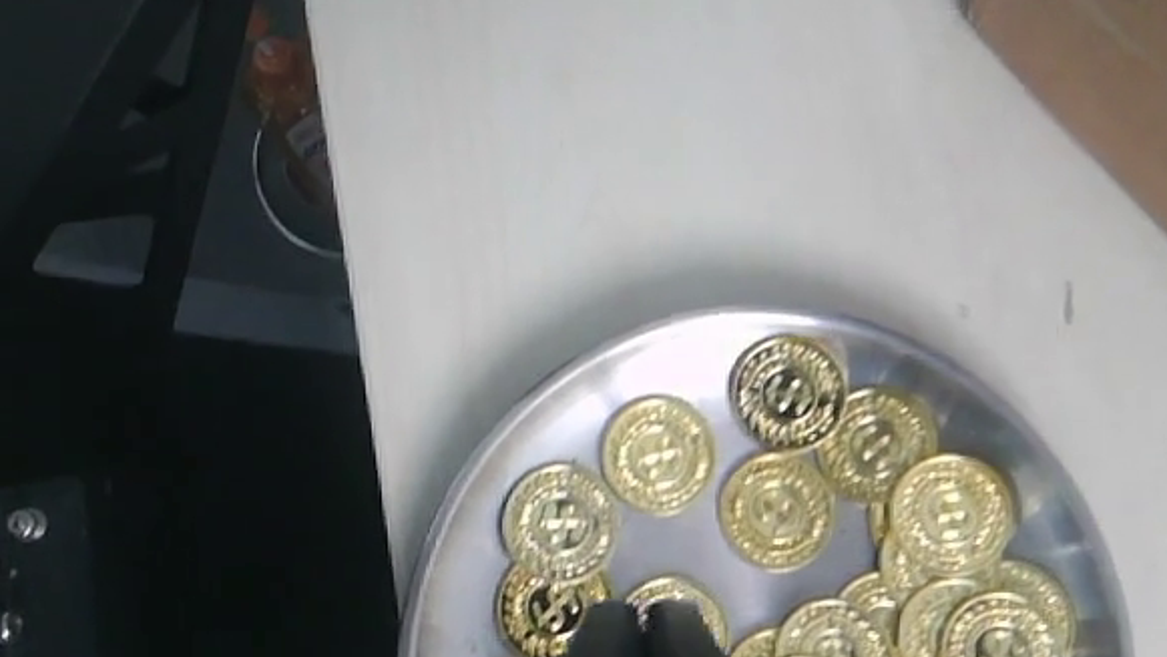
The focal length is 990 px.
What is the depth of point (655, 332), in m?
0.295
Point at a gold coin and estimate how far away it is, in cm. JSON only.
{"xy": [659, 447], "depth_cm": 29.8}
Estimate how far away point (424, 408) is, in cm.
30.4
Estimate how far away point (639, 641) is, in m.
0.104
